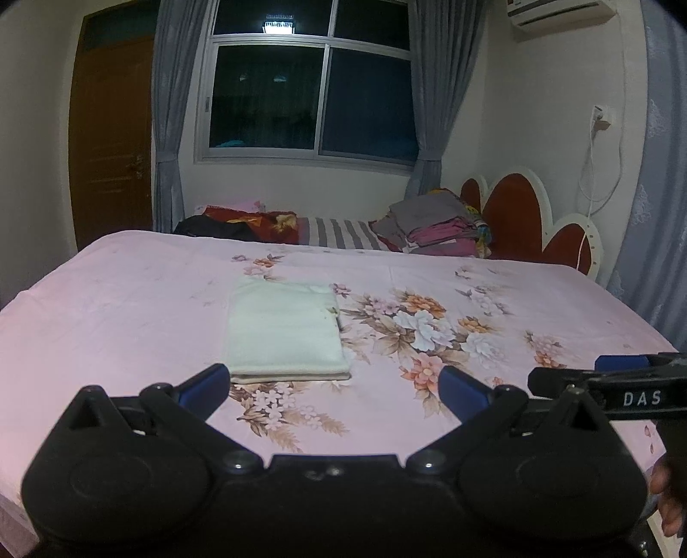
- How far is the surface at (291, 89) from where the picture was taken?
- 199 cm
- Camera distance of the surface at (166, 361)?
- 44 cm
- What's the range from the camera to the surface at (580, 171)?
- 119 cm
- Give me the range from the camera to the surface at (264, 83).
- 194 cm
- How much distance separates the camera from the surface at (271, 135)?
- 213 cm
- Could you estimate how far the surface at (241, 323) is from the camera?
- 53 cm
